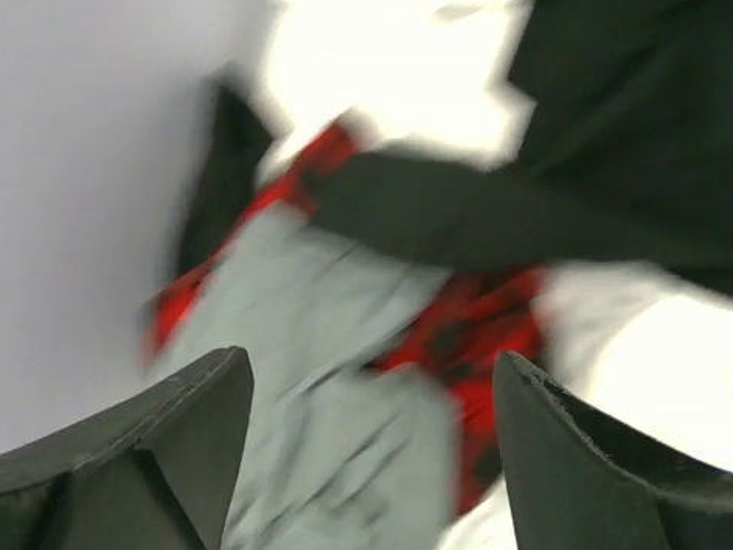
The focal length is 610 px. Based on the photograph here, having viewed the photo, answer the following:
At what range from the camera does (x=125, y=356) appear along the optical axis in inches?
26.16

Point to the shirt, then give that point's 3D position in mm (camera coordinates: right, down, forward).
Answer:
(693, 87), at (207, -119, 378)

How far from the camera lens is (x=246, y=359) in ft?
0.49

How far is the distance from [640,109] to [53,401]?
59.0 cm

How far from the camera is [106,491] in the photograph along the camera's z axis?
7.7cm

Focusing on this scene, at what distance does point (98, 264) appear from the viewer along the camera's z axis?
1.994 ft

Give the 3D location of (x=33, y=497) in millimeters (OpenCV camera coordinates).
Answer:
(-34, 23, 62)

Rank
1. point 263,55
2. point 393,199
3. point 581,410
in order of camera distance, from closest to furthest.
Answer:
point 581,410
point 393,199
point 263,55

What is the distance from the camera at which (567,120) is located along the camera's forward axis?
42.7cm

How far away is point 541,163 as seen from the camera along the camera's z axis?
43.0cm

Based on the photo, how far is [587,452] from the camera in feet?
0.27

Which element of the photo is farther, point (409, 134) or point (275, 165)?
point (275, 165)

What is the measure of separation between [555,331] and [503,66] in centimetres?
22.0

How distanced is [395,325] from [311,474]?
13.4cm

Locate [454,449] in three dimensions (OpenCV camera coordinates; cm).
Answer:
(6.3, 12.6, 43.3)

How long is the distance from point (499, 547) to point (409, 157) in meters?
0.32

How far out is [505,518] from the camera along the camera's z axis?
437 millimetres

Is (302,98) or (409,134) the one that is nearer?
(409,134)
